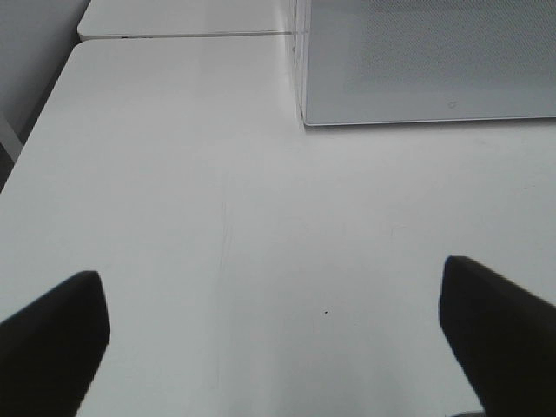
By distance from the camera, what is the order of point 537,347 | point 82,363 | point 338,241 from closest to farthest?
point 537,347
point 82,363
point 338,241

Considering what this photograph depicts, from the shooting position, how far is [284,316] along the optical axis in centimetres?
38.4

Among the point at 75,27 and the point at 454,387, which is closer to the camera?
the point at 454,387

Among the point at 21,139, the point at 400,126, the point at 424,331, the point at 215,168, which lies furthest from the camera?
the point at 21,139

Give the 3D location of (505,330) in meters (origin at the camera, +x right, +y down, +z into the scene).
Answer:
(0.049, 0.030, 0.093)

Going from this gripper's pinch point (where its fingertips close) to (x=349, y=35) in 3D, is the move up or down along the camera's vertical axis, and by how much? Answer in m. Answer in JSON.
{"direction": "up", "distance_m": 0.191}

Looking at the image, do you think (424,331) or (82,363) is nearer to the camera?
(82,363)

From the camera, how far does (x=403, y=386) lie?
0.34m

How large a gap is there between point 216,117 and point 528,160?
38.3 centimetres

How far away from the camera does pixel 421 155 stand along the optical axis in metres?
0.51

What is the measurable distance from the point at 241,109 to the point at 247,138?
0.06 meters

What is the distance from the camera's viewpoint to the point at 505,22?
0.44 m

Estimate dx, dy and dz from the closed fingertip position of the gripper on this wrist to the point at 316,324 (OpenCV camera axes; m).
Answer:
(0.036, 0.087, 0.258)

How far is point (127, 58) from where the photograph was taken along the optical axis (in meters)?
0.66

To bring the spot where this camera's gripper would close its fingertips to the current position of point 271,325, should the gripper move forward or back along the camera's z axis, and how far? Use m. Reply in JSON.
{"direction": "forward", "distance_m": 0.258}

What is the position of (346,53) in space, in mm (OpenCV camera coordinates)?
(75, -146, 460)

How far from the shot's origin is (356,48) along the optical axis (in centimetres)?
45.7

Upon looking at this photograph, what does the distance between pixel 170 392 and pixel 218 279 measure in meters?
0.10

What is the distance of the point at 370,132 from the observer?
542 millimetres

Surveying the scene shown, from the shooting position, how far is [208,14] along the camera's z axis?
2.458ft

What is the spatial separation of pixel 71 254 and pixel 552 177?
20.56 inches

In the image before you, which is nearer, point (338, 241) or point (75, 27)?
point (338, 241)

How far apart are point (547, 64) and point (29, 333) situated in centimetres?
55.6

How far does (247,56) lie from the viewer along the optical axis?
0.66 m

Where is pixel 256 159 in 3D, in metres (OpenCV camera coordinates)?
(-0.024, -0.036, 0.515)

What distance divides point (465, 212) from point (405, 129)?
13.7cm

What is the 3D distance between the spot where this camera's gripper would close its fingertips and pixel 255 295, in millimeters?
286
